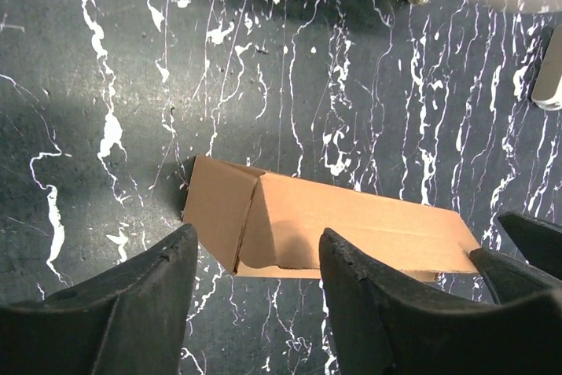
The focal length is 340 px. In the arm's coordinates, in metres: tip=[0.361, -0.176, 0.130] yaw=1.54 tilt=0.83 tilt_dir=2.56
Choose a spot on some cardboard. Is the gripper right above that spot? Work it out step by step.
Cardboard: pixel (259, 212)
Spot straight below the gripper: (212, 207)
Gap right in the image ≈ 0.009 m
Gap up in the image ≈ 0.005 m
Image right, in the arm's axes = (cos(yaw), sin(yaw)) = (cos(1.54), sin(1.54)) = (0.031, 1.000)
Image up, in the arm's axes = (-sin(yaw), cos(yaw)) = (-1.000, 0.031)
Move = gap right · image right + gap up · image up = 0.009 · (0.031, 1.000) + 0.005 · (-1.000, 0.031) = (-0.005, 0.009) m
Goal = tip + move = (0.361, -0.176) + (-0.005, 0.009) = (0.356, -0.167) m
Length of the move = √((-0.005)² + 0.009²) = 0.010 m
Lined up (within 0.02 m)? 0.010 < 0.02, so yes
